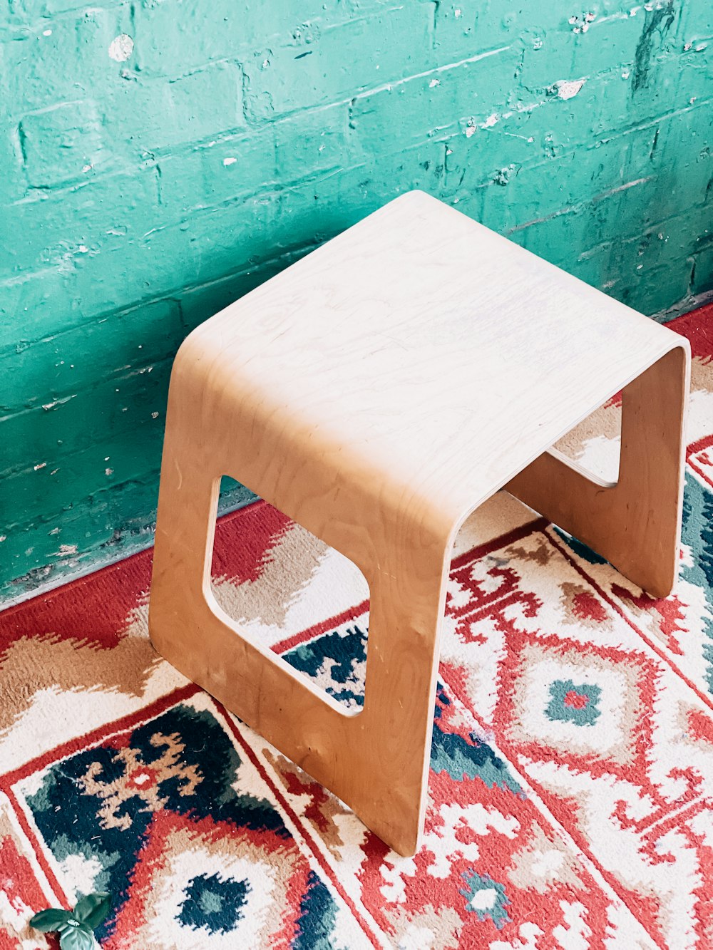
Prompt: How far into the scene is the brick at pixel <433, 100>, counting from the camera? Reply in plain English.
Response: Seen from the camera, the brick at pixel <433, 100> lies at a depth of 1.91 m.

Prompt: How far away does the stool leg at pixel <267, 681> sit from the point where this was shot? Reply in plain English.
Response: The distance from the camera to the stool leg at pixel <267, 681> comes out to 1.80 m.

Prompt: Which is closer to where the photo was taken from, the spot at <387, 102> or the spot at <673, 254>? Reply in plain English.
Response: When the spot at <387, 102> and the spot at <673, 254> are compared by distance to the camera, the closer is the spot at <387, 102>.

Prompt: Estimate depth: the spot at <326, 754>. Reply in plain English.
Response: The range from the camera to the spot at <326, 754> is 1.78 m.

